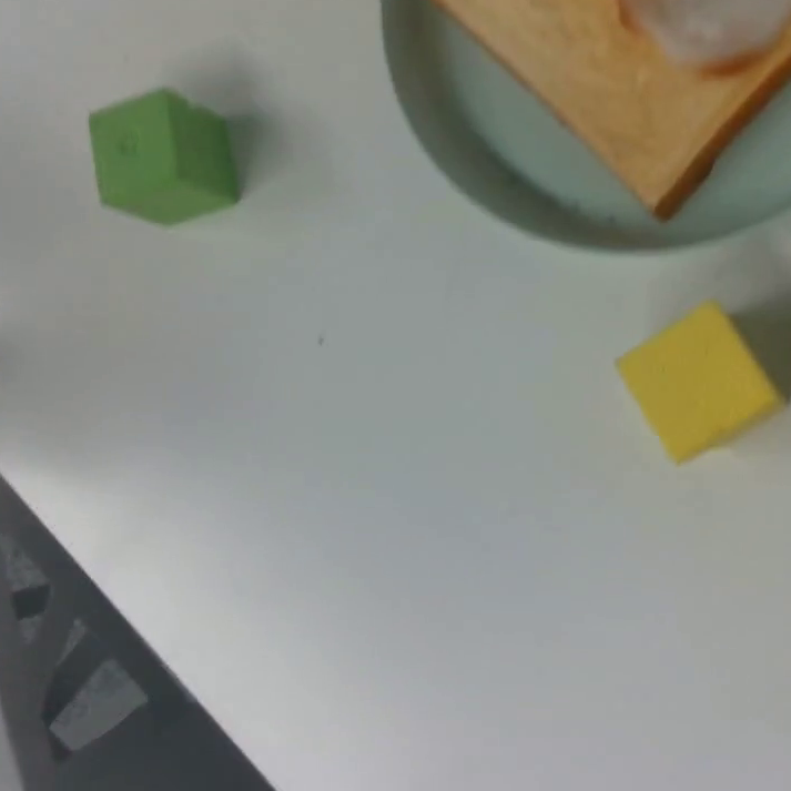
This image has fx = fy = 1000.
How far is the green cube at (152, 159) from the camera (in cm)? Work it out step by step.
Real size ≈ 4.8 cm
Edges: (96, 171), (229, 144)
Size in pixels = √((229 − 96)² + (171 − 144)²) = 136 px
Distance from the camera = focal length × real size ÷ size in pixels = 1000 × 4.8 ÷ 136 = 35.3 cm
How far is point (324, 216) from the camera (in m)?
0.370
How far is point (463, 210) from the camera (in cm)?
35.1
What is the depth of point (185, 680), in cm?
37.7
